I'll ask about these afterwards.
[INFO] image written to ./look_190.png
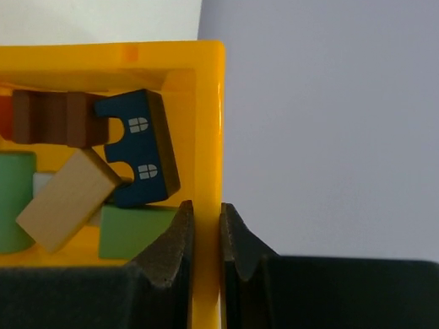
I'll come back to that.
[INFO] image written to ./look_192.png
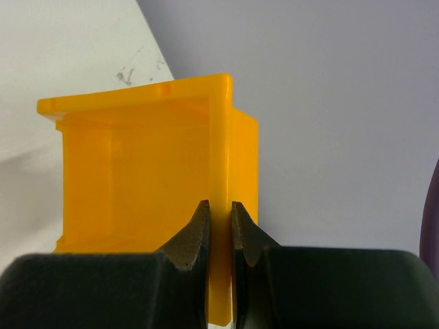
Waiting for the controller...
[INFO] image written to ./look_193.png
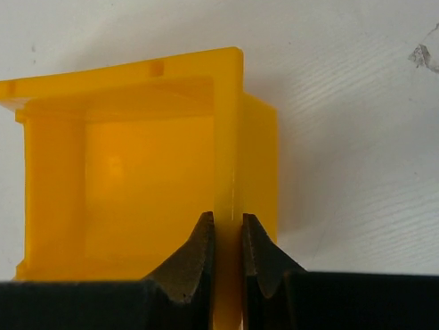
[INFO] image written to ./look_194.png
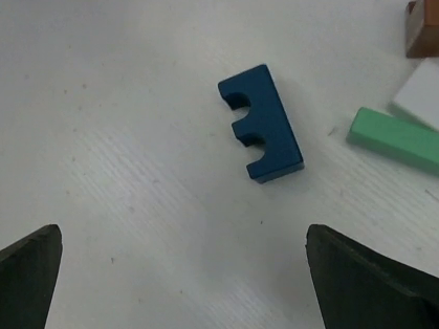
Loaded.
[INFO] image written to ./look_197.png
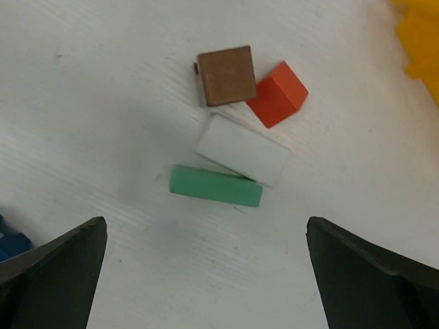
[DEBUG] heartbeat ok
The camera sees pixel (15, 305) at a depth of 0.077m.
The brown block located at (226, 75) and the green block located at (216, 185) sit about 0.068m from each other.
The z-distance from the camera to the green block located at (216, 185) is 0.212m.
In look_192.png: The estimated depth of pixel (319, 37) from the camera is 0.389m.
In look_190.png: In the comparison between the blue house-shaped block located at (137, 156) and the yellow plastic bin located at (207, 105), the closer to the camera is the yellow plastic bin.
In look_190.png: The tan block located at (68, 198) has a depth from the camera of 0.161m.
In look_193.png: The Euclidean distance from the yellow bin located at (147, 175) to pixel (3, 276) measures 0.184m.
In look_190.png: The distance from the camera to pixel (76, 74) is 0.129m.
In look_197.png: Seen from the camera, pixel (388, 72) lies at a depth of 0.239m.
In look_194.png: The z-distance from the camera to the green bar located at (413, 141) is 0.211m.
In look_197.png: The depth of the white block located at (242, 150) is 0.229m.
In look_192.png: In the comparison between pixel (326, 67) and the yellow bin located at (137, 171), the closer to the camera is the yellow bin located at (137, 171).
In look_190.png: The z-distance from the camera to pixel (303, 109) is 0.541m.
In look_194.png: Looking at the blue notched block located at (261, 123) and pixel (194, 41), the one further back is pixel (194, 41).
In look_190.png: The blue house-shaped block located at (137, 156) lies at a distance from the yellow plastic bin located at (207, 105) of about 0.051m.
